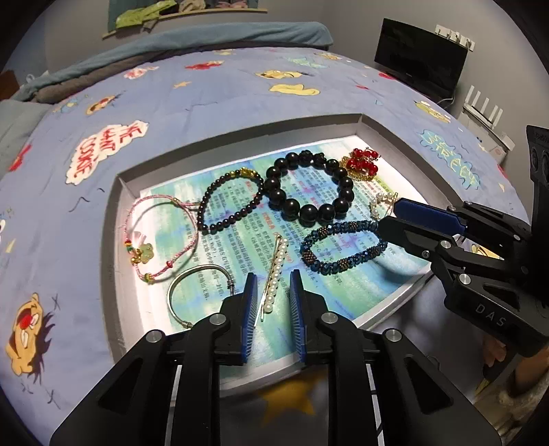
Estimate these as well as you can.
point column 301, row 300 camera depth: 0.091 m
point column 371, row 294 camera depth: 0.131 m
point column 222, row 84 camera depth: 0.371 m
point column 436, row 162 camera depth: 0.250 m
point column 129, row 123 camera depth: 0.269 m
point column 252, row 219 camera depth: 0.166 m
